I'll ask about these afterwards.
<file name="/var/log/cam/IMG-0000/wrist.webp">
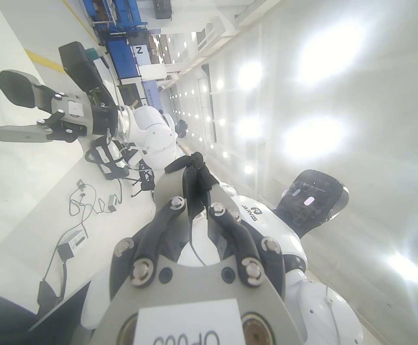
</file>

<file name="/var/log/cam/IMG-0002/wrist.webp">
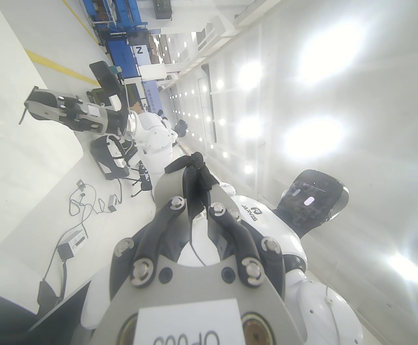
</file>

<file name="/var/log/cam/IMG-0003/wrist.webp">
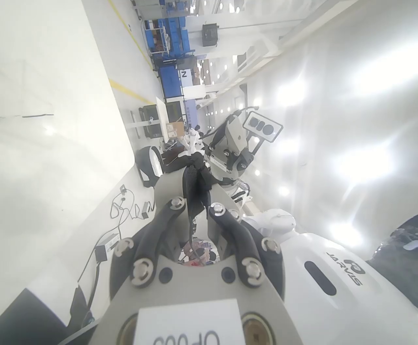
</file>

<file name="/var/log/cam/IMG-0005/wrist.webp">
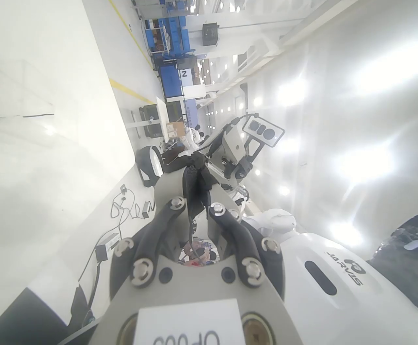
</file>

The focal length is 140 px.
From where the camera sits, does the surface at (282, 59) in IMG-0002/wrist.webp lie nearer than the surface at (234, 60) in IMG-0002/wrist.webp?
yes
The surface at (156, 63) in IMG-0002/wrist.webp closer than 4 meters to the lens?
no
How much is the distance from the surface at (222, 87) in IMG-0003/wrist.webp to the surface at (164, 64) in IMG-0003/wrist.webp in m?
2.71
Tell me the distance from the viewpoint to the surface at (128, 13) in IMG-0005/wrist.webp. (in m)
3.45
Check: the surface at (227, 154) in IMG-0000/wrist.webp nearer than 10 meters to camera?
yes
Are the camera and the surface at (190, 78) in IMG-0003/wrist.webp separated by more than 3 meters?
yes
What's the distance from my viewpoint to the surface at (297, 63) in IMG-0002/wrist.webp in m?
3.35
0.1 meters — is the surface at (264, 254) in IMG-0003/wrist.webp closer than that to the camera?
yes
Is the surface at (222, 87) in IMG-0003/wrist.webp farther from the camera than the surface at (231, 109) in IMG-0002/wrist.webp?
yes
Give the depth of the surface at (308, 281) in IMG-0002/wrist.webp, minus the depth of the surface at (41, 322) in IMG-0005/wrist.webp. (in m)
-0.07
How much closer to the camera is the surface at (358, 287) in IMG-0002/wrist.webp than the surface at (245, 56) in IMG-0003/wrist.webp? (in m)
2.55
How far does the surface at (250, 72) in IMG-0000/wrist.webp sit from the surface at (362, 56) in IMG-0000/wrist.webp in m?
2.57
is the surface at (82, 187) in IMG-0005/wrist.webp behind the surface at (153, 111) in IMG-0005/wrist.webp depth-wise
no
